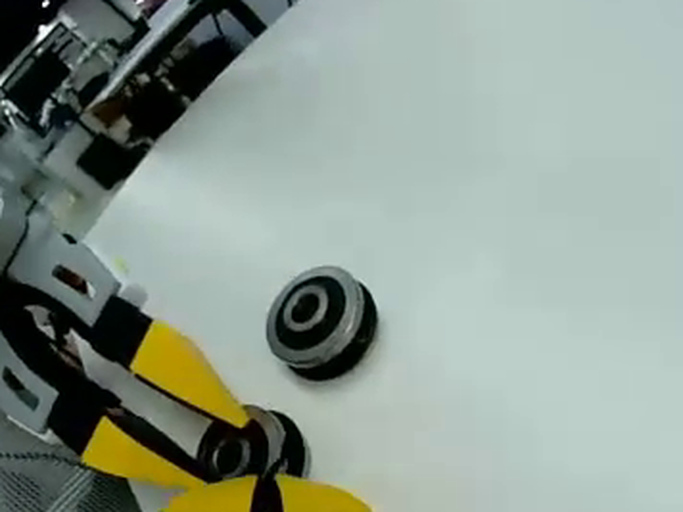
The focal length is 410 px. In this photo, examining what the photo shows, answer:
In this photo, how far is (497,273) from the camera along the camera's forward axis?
0.144 metres

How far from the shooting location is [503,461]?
10.4 centimetres

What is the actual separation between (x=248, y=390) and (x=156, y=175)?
32.9cm

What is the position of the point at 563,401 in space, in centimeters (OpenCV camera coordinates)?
(7.0, 4.2, 10.6)

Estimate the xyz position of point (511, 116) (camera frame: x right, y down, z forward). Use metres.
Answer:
(0.088, -0.070, 0.186)

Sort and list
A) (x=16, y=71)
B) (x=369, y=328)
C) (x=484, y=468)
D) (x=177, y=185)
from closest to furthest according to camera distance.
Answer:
(x=484, y=468) < (x=369, y=328) < (x=177, y=185) < (x=16, y=71)

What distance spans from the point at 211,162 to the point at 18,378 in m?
0.259

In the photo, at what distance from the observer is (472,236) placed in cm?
15.9

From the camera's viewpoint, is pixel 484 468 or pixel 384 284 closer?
pixel 484 468

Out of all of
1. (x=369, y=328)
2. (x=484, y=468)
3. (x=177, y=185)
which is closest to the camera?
(x=484, y=468)

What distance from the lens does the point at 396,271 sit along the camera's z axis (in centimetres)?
16.9

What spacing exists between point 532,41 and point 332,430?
0.808ft

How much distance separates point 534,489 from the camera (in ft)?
0.309

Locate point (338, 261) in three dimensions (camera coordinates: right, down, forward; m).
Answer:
(-0.001, 0.003, 0.189)

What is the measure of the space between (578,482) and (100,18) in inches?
188.49

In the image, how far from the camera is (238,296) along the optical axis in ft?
0.694

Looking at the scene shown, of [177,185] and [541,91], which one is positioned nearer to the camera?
[541,91]

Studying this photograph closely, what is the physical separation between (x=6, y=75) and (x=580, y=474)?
4.832m

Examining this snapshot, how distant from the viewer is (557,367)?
113 millimetres

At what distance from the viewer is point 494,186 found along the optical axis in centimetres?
16.7

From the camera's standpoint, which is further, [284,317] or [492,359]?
[284,317]

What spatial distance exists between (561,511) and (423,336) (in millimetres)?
80

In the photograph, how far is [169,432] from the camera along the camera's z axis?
177mm
